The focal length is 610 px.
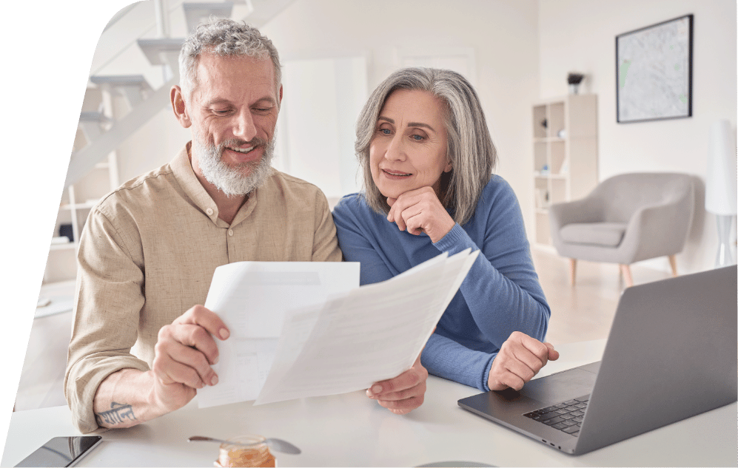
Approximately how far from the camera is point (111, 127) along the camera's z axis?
166 inches

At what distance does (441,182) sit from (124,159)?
5.65m

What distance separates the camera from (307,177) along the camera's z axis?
23.0ft

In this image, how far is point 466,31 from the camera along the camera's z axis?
7305 mm

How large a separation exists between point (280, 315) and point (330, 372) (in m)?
0.10

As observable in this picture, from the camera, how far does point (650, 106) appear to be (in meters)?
5.48

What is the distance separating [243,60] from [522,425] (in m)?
0.90

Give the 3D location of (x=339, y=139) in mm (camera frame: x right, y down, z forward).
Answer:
(-338, -1080, 6938)

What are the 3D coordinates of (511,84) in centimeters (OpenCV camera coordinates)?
(173, -182, 742)

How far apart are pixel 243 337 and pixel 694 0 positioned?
210 inches

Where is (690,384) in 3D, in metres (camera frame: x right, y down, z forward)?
(0.48, 0.22, 0.90)

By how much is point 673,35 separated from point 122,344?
532 cm

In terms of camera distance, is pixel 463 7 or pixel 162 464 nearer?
pixel 162 464

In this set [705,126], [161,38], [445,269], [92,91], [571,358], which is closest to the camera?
[445,269]

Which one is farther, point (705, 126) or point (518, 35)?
point (518, 35)

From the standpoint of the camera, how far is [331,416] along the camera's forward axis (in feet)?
3.18

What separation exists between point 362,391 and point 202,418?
0.28m

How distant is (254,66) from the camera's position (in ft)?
4.23

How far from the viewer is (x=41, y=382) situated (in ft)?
10.5

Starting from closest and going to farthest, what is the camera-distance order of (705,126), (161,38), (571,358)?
(571,358), (161,38), (705,126)

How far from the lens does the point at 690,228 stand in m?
5.05

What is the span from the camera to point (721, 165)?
434 cm

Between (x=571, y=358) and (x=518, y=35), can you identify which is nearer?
(x=571, y=358)
